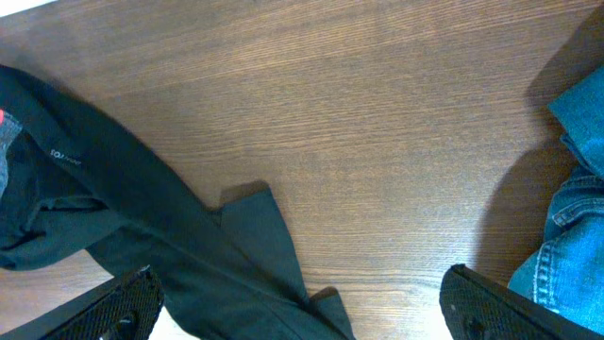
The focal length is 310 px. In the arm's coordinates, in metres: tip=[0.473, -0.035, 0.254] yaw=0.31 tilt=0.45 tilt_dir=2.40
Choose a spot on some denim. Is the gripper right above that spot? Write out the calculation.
Denim: at (559, 278)
Spot straight below the gripper: (353, 190)
Gap right in the image ~ 0.173 m
Gap up in the image ~ -0.061 m
Image right, in the arm's axes = (cos(yaw), sin(yaw)) = (cos(0.31), sin(0.31)) = (0.952, 0.305)
Image up, in the arm's axes = (-sin(yaw), cos(yaw)) = (-0.305, 0.952)
Move = gap right * image right + gap up * image up = 0.173 * (0.952, 0.305) + (-0.061) * (-0.305, 0.952) = (0.183, -0.005) m
Target = tip + move = (0.473, -0.035) + (0.183, -0.005) = (0.656, -0.040) m
Length of the move = sqrt(0.183**2 + (-0.005)**2) = 0.183 m
Lined up (within 0.02 m)? 0.183 >= 0.02, so no
